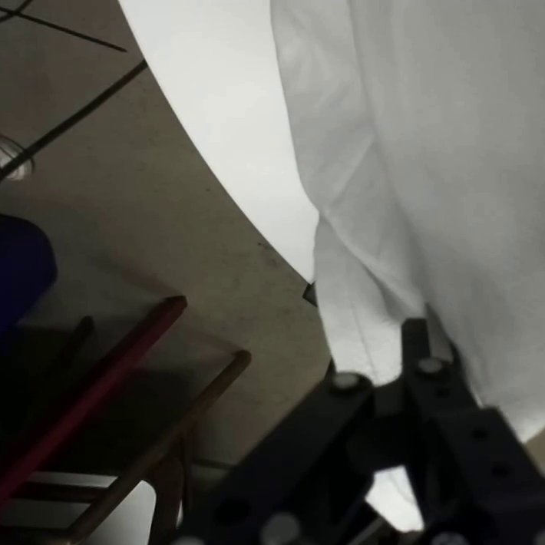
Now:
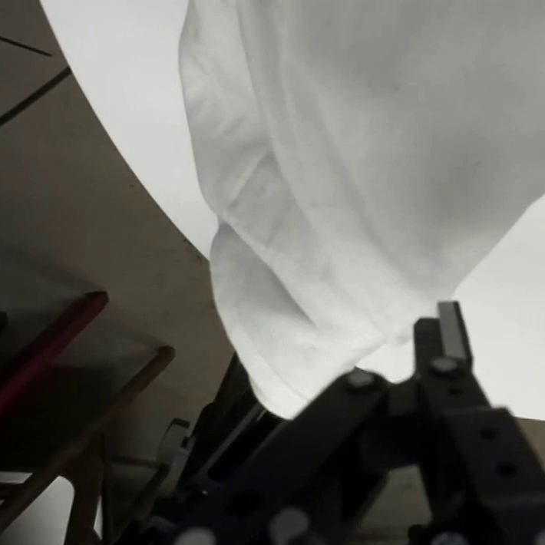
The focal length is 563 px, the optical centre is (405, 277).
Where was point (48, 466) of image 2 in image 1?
[132, 469]
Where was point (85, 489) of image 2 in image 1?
[166, 492]
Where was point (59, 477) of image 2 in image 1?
[142, 481]
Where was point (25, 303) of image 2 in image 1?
[110, 308]
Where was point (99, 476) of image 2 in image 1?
[179, 480]
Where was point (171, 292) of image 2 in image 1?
[246, 297]
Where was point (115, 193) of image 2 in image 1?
[192, 198]
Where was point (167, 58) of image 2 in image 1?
[248, 38]
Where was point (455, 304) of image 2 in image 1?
moved
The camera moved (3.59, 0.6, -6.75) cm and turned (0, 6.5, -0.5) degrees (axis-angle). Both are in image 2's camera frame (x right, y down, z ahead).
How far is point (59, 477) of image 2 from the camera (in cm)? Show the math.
In image 1: (142, 481)
Lens distortion: small
Without the rotation = (142, 481) rotated by (0, -6.5, 0.5) degrees = (58, 491)
Shift in y = 491 - 477 = 14 px
Pixels from centre = 491 - 277 = 214 px
Depth = (focal length * move down - pixels from centre * move ahead) / shift = (563 * 0.6 - 214 * (-6.75)) / 14 = (337.8 - (-1444.5)) / 14 = 1782.3 / 14 = 127.3 cm
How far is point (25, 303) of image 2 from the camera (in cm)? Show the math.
In image 1: (110, 308)
Lens distortion: small
Without the rotation = (110, 308) rotated by (0, -6.5, 0.5) degrees = (23, 307)
Shift in y = 307 - 303 = 4 px, too small to triangulate
Estimated depth ≈ 159.4 cm
